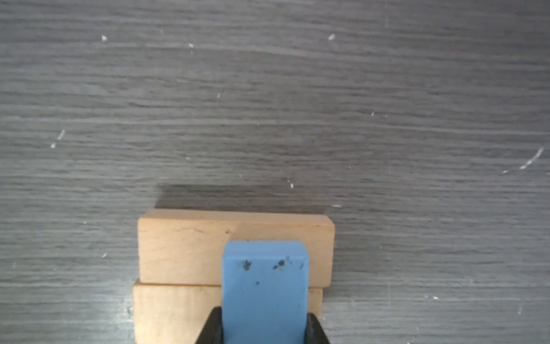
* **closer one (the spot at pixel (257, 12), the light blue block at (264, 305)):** light blue block at (264, 305)
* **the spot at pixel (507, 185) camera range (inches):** 4.1
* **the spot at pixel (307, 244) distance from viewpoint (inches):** 3.5
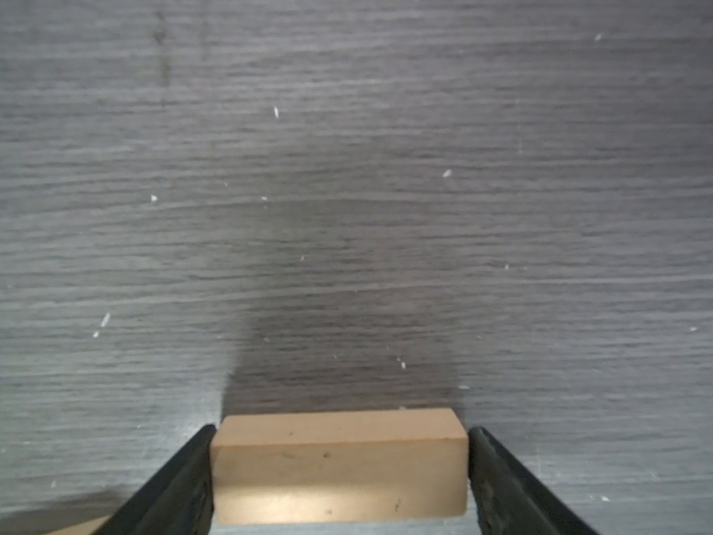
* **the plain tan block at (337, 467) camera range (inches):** 3.3
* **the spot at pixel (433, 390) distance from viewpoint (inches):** 3.9
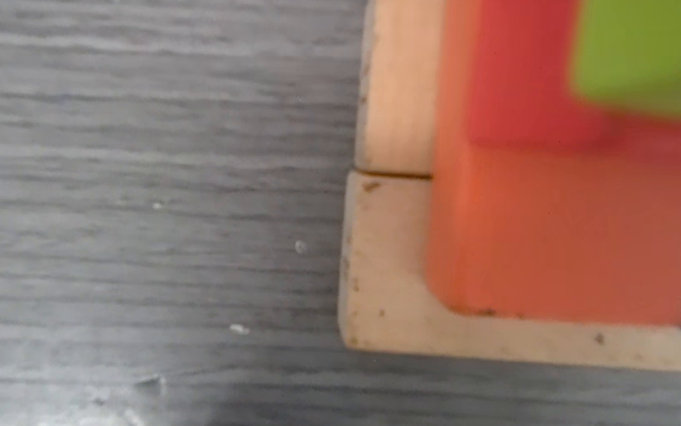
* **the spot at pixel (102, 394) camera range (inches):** 3.7
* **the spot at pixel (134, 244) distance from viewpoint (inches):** 3.6
